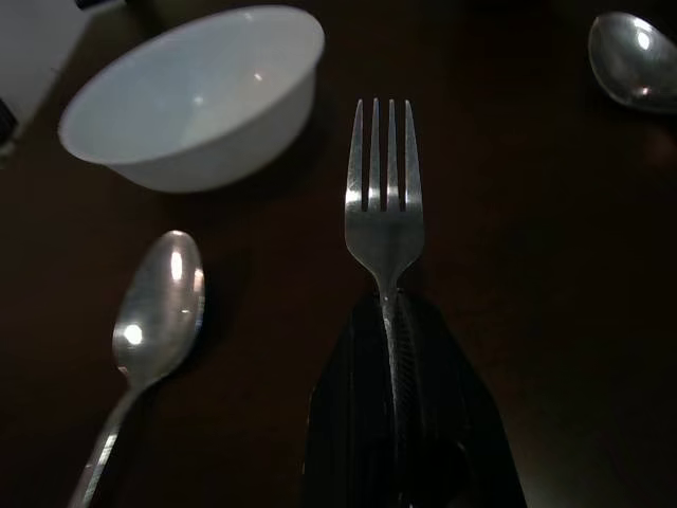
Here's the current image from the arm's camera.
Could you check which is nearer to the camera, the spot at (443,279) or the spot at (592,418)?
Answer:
The spot at (592,418)
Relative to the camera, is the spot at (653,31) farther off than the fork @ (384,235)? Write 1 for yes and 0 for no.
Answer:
1
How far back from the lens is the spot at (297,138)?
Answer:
About 241 millimetres
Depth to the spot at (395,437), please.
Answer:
About 67 millimetres
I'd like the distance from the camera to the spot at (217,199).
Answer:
About 225 millimetres
